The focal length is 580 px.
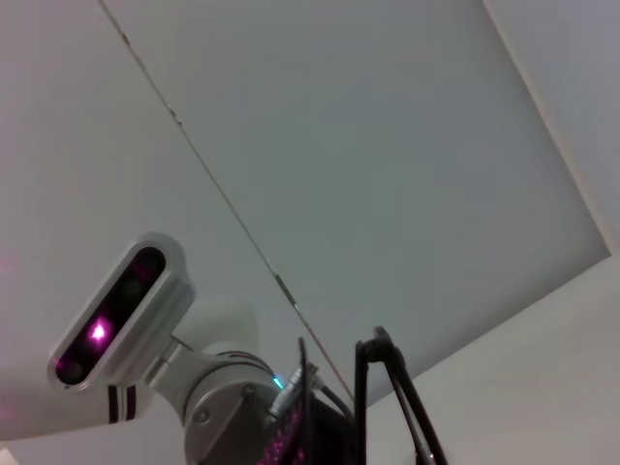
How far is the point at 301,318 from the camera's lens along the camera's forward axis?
0.681 m

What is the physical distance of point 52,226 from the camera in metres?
0.623

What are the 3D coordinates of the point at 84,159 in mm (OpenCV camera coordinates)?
(-243, -79, 620)

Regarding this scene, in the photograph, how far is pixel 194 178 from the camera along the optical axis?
25.22 inches

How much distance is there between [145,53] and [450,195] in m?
0.377

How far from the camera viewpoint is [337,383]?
70.9cm

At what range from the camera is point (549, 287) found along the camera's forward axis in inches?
29.64

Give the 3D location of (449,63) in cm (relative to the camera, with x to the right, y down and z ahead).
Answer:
(15.3, -19.7, 67.9)

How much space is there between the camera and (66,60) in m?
0.605

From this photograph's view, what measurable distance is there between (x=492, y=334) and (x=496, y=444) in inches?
8.35

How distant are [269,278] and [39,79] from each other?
0.317 meters

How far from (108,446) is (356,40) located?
1.746 feet

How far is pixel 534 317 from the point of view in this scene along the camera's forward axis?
0.733 m

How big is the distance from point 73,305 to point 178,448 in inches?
8.01

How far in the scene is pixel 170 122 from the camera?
630 mm

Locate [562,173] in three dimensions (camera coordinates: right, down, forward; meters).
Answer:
(0.304, -0.075, 0.731)

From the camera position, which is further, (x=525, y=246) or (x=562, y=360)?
(x=525, y=246)

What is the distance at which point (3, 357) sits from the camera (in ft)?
2.079

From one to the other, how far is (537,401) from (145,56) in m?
0.527
